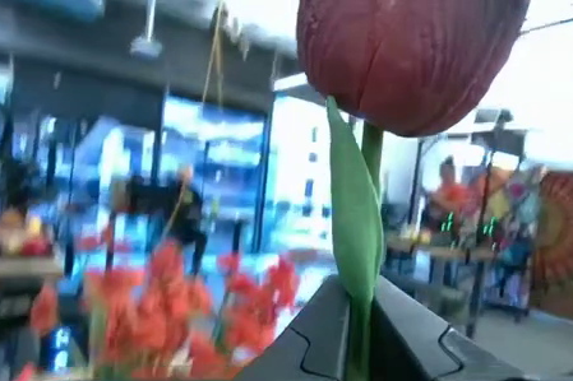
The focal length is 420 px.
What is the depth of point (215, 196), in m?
4.704
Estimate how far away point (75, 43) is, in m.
3.925
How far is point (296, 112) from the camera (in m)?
5.273
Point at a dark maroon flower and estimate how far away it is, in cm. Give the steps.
Position in the image: (409, 51)
Edges: (303, 68), (500, 68)
Span in pixels = 500 - 303 = 197 px
Actual span ≈ 4.7 cm
Depth = focal length × actual span / span in pixels = 420 × 4.7 / 197 = 10.0 cm
